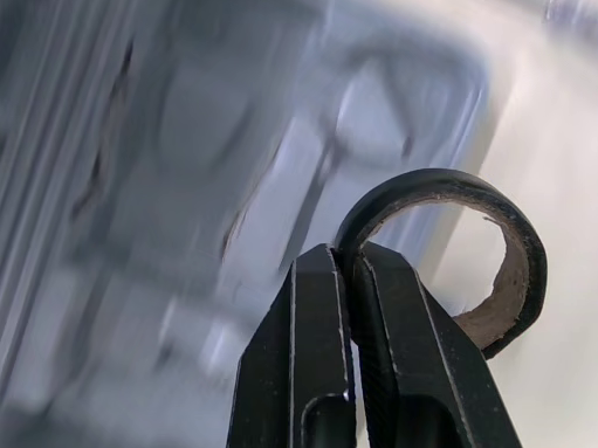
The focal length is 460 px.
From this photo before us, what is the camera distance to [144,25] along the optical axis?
144 mm

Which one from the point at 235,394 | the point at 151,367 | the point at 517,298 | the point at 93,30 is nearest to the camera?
the point at 235,394

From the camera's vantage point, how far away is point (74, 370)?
167 mm

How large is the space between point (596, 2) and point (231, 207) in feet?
0.481

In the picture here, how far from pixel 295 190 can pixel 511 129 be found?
82mm

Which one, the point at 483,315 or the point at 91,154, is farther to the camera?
the point at 91,154

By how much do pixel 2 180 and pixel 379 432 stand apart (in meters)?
0.147

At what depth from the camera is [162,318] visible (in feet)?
0.557

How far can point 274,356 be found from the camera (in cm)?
6.5

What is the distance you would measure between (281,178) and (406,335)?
0.105 m

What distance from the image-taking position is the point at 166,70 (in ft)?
0.494

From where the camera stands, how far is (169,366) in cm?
17.4

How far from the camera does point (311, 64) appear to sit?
15.5 centimetres

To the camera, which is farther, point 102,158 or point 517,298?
point 102,158

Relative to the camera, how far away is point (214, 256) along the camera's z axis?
166 mm

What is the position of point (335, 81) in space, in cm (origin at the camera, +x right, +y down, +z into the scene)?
(1.2, -4.8, 15.6)

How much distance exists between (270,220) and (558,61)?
11.8 cm

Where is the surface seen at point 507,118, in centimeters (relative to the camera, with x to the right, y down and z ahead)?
(7.5, -3.8, 16.8)

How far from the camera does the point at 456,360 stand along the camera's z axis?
0.206ft

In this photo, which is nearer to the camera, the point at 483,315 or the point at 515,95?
the point at 483,315

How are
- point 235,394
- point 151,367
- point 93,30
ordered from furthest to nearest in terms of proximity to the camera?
point 151,367 > point 93,30 > point 235,394

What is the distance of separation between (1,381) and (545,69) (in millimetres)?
223

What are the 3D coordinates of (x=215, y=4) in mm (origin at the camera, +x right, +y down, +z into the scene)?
(-27, -71, 149)
